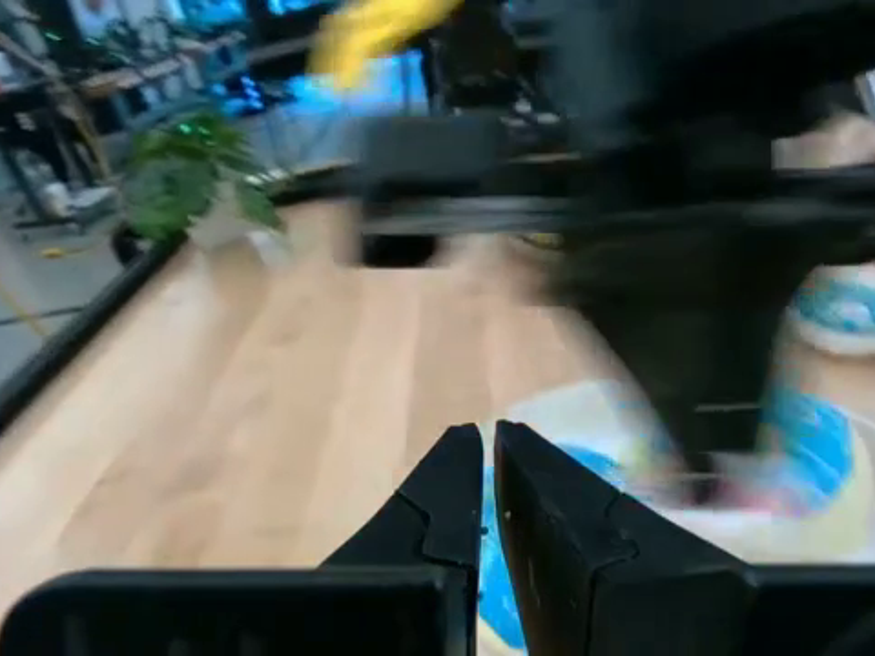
Measured against the claw, the blue donut at [848, 308] lies right.
The fingertips would draw level with the blue donut at [848, 308] after a forward move of 194 mm.
